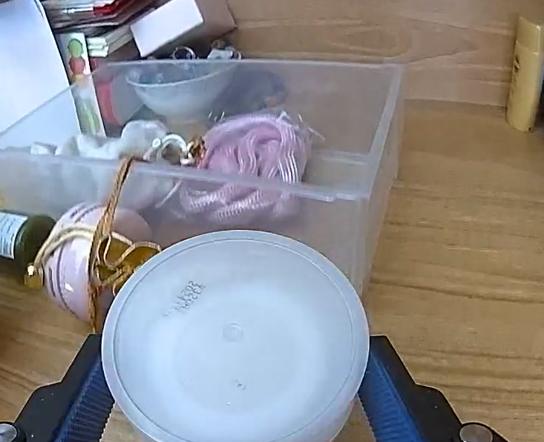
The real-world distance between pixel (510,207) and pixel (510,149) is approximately 0.087 m.
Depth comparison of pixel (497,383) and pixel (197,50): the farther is pixel (197,50).
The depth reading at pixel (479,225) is 0.279 m.
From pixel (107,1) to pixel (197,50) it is 0.099 m.
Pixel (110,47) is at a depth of 0.371 m.
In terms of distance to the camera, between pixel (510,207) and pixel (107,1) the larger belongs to pixel (107,1).
